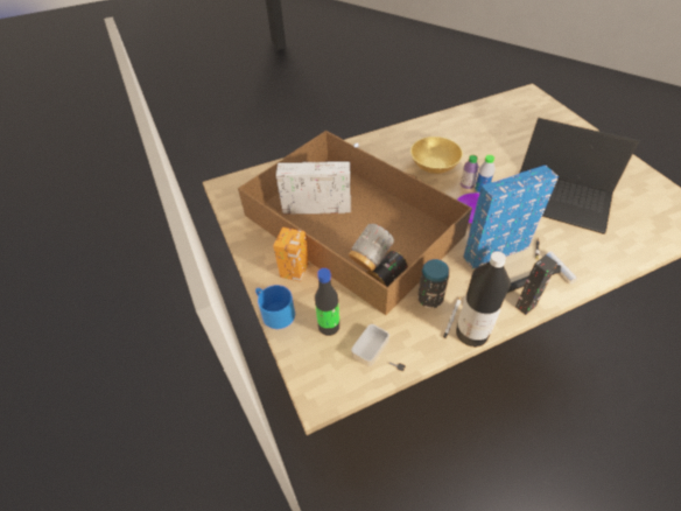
Would point column 360, row 207 be more than 4 meters from the camera in this shot?
No

Estimate how far from the lens point column 491, row 301 is. Give it in meters.
1.05

From the camera's point of view, which is nearer: the bottle at pixel column 483, row 301 or the bowl at pixel column 436, row 154?
bottle

